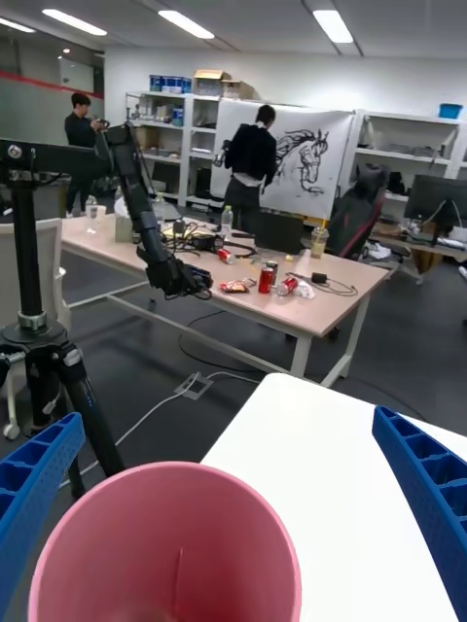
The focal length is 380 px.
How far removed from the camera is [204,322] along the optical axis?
2.982 metres

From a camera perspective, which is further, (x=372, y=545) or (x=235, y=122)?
(x=235, y=122)

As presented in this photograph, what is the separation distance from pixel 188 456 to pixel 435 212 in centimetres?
289.1

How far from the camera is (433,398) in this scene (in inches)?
91.16

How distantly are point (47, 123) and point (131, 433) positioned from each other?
20.721ft

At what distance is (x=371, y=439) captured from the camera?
2.287ft

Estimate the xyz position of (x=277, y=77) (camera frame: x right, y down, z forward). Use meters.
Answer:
(0.745, -3.825, 6.116)

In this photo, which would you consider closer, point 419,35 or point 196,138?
point 419,35

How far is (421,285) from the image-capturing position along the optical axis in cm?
446.5

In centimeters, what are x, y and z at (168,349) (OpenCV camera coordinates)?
(-41.2, 23.3, 251.1)

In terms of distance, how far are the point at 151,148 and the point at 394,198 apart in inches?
167.92

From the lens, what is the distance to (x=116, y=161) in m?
0.600

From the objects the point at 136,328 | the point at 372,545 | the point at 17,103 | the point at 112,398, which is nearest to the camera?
the point at 372,545

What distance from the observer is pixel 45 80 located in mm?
6057

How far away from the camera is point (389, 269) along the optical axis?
4798mm

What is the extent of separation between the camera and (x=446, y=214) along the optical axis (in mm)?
3204

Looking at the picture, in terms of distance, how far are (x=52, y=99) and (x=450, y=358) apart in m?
6.838

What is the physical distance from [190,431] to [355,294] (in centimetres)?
99.7

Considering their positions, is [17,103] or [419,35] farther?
[17,103]

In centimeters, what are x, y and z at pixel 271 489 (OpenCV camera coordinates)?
(6.0, 26.4, 57.1)

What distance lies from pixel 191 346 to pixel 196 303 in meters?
0.761

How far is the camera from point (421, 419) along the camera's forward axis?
2.123m

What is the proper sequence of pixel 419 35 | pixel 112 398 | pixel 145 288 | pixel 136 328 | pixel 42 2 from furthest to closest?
pixel 42 2 → pixel 419 35 → pixel 145 288 → pixel 136 328 → pixel 112 398
